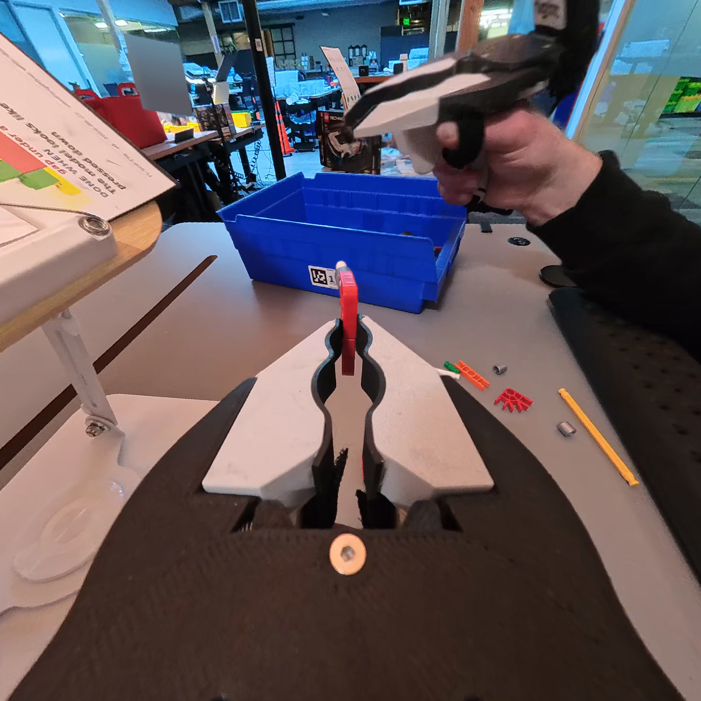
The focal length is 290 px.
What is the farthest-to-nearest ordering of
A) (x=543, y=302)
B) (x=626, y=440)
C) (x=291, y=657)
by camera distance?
(x=543, y=302) → (x=626, y=440) → (x=291, y=657)

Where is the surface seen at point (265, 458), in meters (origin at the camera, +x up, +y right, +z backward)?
(-0.025, -0.020, -0.069)

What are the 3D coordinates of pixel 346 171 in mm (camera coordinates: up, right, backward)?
(1010, -22, -1658)

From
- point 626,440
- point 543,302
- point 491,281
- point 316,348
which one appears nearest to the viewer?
point 316,348

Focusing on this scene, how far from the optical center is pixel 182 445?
7.2cm

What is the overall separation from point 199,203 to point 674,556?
3.468m

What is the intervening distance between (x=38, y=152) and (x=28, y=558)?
24.5 cm

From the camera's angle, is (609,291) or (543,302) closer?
(609,291)

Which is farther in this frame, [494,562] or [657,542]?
[657,542]

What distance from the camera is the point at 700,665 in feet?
0.489

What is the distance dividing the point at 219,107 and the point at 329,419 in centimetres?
339.8

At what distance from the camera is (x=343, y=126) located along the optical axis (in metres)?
1.517

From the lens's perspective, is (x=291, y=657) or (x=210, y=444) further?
(x=210, y=444)

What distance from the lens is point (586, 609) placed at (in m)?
0.046

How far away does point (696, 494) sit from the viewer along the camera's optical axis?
18.9 centimetres

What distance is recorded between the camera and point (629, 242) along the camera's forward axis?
0.900ft

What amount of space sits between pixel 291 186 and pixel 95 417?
0.433 meters

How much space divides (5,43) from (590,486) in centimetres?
47.0

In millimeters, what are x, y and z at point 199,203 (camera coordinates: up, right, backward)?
(1413, -1451, -2820)

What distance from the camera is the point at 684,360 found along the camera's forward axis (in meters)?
0.270

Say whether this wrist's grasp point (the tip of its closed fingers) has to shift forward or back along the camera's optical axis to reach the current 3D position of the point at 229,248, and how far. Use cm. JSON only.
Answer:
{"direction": "forward", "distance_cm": 39.0}

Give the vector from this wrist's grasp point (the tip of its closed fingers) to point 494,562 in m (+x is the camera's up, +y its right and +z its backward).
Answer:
(-0.050, 0.023, 0.104)

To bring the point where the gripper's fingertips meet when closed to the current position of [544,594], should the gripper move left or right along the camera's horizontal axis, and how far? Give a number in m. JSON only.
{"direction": "right", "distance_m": 0.029}

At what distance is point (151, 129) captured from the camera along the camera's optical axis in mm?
2026

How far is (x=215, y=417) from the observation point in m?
0.080

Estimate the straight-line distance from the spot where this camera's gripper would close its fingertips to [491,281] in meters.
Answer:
0.340

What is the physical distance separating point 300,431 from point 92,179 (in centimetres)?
21.3
